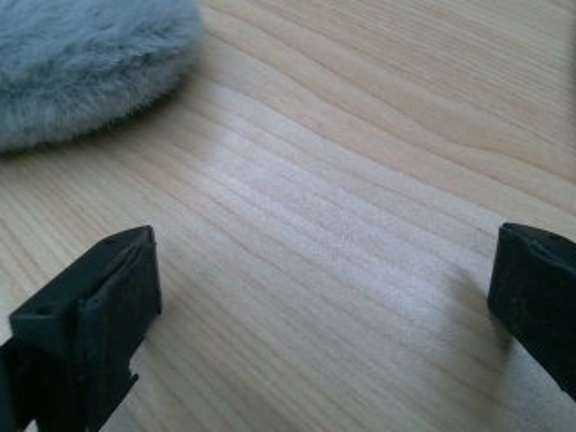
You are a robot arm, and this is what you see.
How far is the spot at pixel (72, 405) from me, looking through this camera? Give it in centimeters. I'd say 5.7 cm.
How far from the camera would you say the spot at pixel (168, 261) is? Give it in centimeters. Roughly 10.7 cm.
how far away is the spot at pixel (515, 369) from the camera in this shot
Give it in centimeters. 9.3 cm or so.
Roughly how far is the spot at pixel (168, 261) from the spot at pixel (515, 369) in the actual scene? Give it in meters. Around 0.092 m.
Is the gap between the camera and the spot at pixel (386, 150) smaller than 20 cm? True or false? True.
